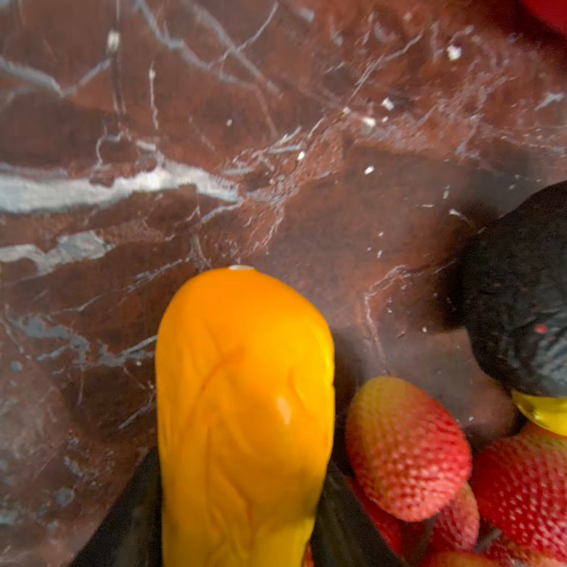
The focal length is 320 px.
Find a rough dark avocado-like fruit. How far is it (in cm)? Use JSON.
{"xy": [555, 270], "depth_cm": 10.8}
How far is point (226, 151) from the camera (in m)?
0.108
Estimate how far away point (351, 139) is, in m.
0.124
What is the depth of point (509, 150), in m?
0.152
